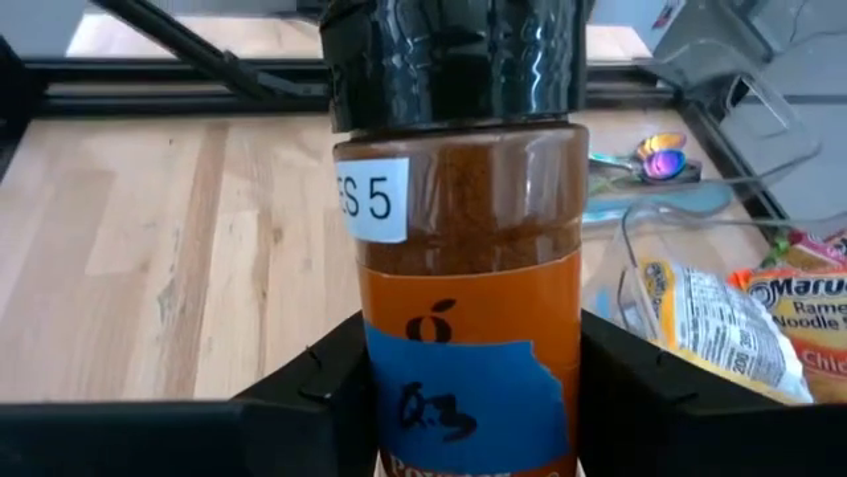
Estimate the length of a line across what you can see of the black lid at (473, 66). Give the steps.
Actual size ≈ 4.2 cm
Opposite edges: (328, 66), (585, 66)
Size in the image = 585 - 328 = 257 px
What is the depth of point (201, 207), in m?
0.375
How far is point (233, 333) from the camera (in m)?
0.318
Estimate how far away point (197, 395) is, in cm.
29.2
